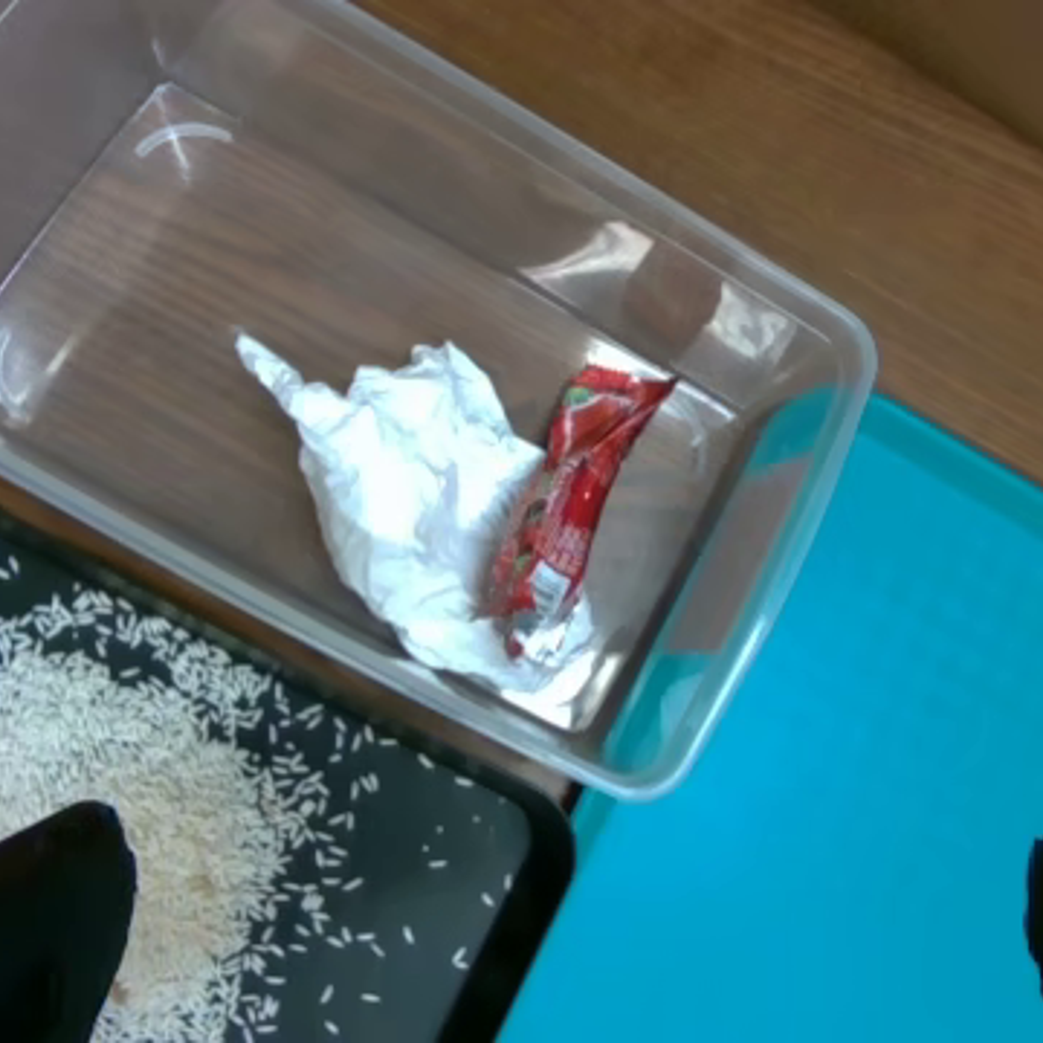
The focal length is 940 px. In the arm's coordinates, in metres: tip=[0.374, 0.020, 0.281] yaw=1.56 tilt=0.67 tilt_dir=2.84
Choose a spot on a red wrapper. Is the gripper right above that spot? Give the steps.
Red wrapper: at (612, 401)
Where the gripper would land: (421, 739)
Offset right in the image: about 0.072 m
Offset up in the image: about 0.138 m
Image right, in the arm's axes = (cos(yaw), sin(yaw)) = (cos(1.56), sin(1.56)) = (0.011, 1.000)
Image up, in the arm's axes = (-sin(yaw), cos(yaw)) = (-1.000, 0.011)
Move = offset right * image right + offset up * image up = 0.072 * (0.011, 1.000) + 0.138 * (-1.000, 0.011) = (-0.137, 0.074) m
New position = tip + move = (0.374, 0.020) + (-0.137, 0.074) = (0.237, 0.094) m
Distance to move = sqrt((-0.137)^2 + 0.074^2) = 0.156 m
Lined up (within 0.02 m)? 0.156 >= 0.02, so no
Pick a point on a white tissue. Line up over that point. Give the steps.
White tissue: at (418, 465)
Where the gripper would land: (421, 739)
Offset right in the image: about -0.008 m
Offset up in the image: about 0.100 m
Image right, in the arm's axes = (cos(yaw), sin(yaw)) = (cos(1.56), sin(1.56)) = (0.011, 1.000)
Image up, in the arm's axes = (-sin(yaw), cos(yaw)) = (-1.000, 0.011)
Move = offset right * image right + offset up * image up = -0.008 * (0.011, 1.000) + 0.100 * (-1.000, 0.011) = (-0.100, -0.007) m
New position = tip + move = (0.374, 0.020) + (-0.100, -0.007) = (0.274, 0.013) m
Distance to move = sqrt((-0.100)^2 + (-0.007)^2) = 0.100 m
Lined up before moving (within 0.02 m)? 0.100 >= 0.02, so no
